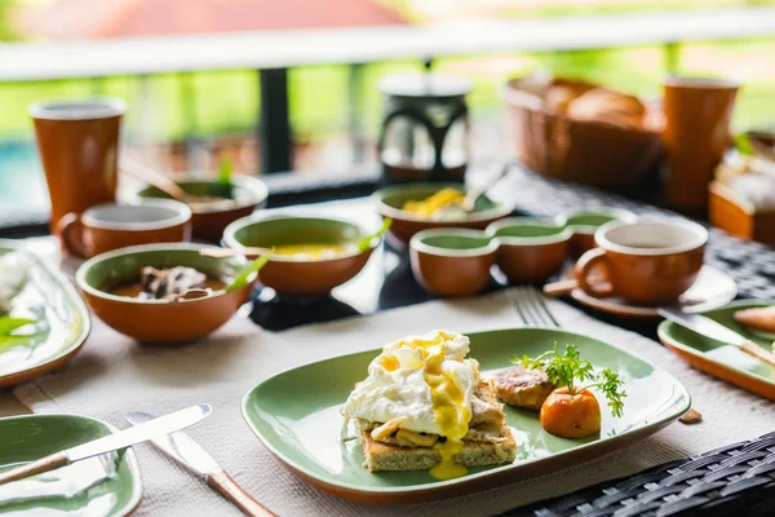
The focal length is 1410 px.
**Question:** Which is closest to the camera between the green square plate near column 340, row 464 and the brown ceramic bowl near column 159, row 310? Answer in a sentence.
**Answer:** Checking the green square plate near column 340, row 464 against the brown ceramic bowl near column 159, row 310, the one with less depth is the green square plate.

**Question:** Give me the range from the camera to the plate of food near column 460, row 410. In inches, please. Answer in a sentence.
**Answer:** In this image, the depth of the plate of food near column 460, row 410 is roughly 32.9 in.

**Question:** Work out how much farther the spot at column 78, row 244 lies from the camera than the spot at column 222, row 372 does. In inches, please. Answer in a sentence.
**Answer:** Depth-wise, the spot at column 78, row 244 exceeds the spot at column 222, row 372 by 7.3 in.

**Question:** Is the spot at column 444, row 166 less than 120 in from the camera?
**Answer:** yes

